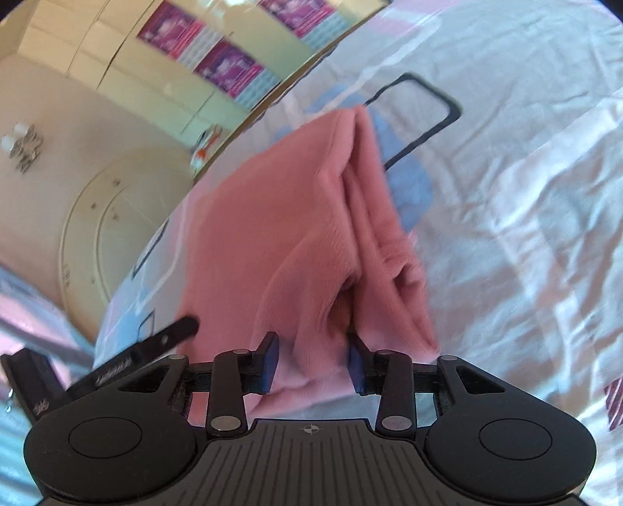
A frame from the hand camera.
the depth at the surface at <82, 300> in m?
1.042 m.
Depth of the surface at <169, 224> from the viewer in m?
0.635 m.
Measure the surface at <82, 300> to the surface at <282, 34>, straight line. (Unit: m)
2.227 m.
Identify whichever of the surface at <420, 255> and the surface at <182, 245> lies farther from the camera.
The surface at <182, 245>.
